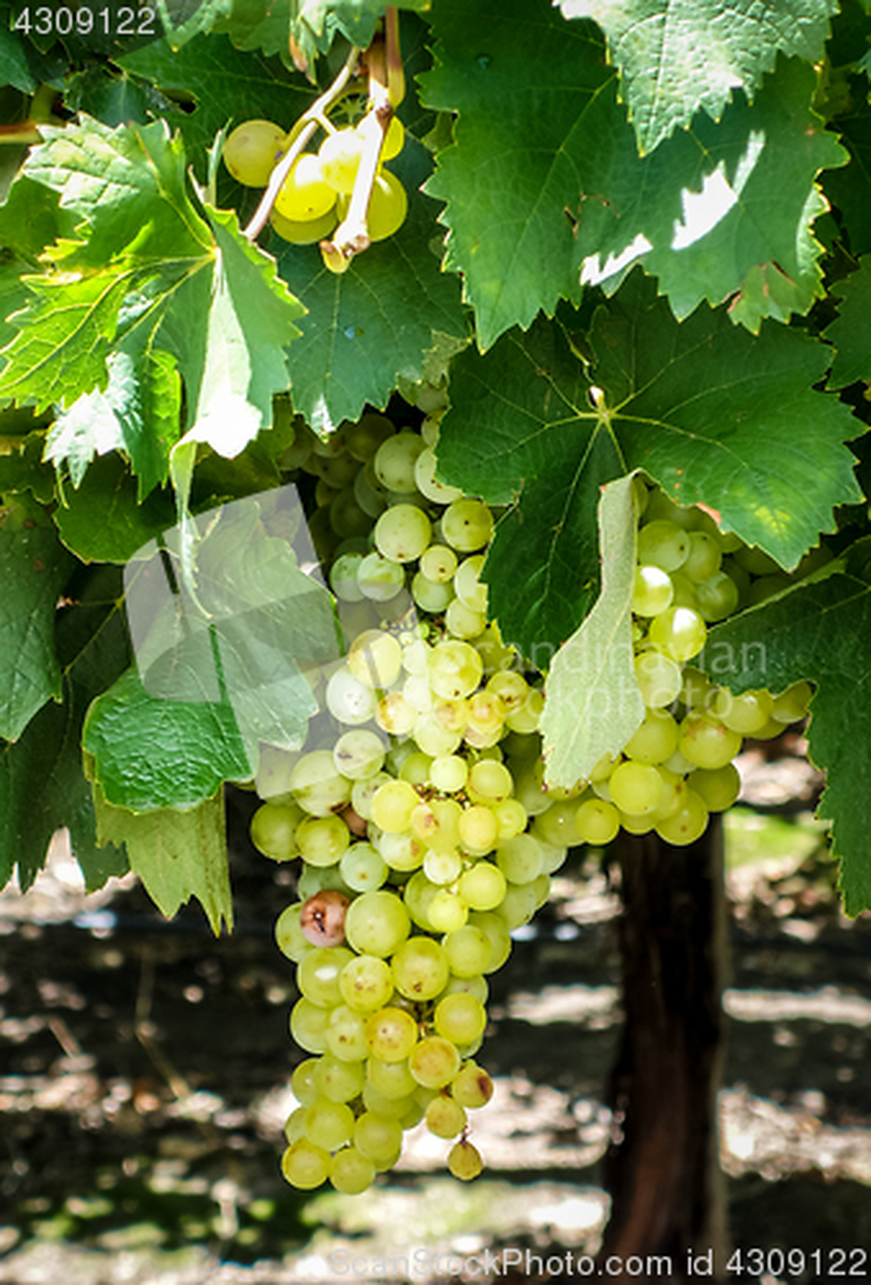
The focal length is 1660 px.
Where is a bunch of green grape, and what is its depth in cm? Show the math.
Location: (461, 790)
Endpoints: (337, 1183), (638, 489)
Span in the image = sqrt((638 - 337)**2 + (1183 - 489)**2) = 756 px
Physical span ~ 24.1 cm
Depth = focal length * physical span / span in the image = 1660 * 24.1 / 756 = 52.9 cm
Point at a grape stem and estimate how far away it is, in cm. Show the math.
Location: (368, 160)
Endpoints: (348, 258), (384, 42)
Span in the image = sqrt((384 - 348)**2 + (258 - 42)**2) = 219 px
Physical span ~ 5.4 cm
Depth = focal length * physical span / span in the image = 1660 * 5.4 / 219 = 40.9 cm
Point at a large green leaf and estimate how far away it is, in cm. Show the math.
Location: (648, 425)
Endpoints: (443, 476), (838, 404)
Span in the image = sqrt((838 - 443)**2 + (476 - 404)**2) = 402 px
Physical span ~ 11.9 cm
Depth = focal length * physical span / span in the image = 1660 * 11.9 / 402 = 49.1 cm
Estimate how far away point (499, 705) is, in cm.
51.2
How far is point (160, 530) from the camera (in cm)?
49.1
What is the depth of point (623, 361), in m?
0.496
